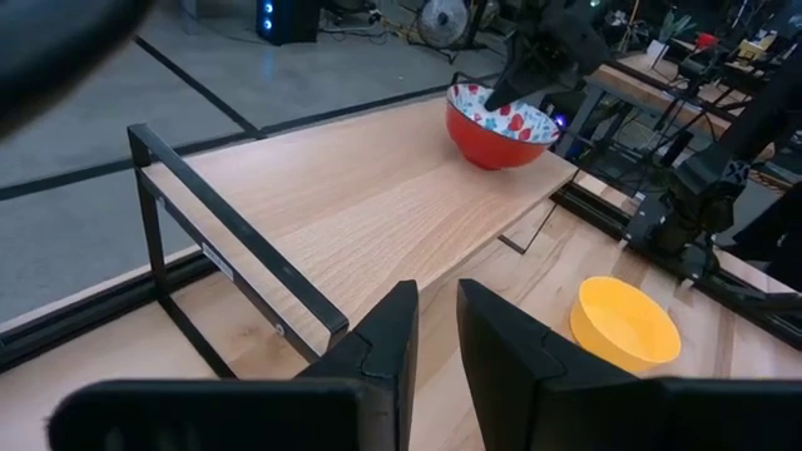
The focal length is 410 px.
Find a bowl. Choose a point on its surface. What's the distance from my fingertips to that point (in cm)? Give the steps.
Where the fingertips would meet: pixel (441, 300), depth ≈ 11.0 cm
Bowl: pixel (503, 138), depth ≈ 36.1 cm
Forward = object depth - fingertip depth = 36.1 - 11.0 = 25.1 cm
Right of the fingertips ≈ 7.9 cm
Down from the fingertips ≈ -10.0 cm
Straight-line distance = √(forward² + right² + down²) = √(25.1² + 7.9² + (-10.0)²) = 28.1 cm
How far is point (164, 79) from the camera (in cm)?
245.1
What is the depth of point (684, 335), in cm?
53.8
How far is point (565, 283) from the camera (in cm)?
55.4
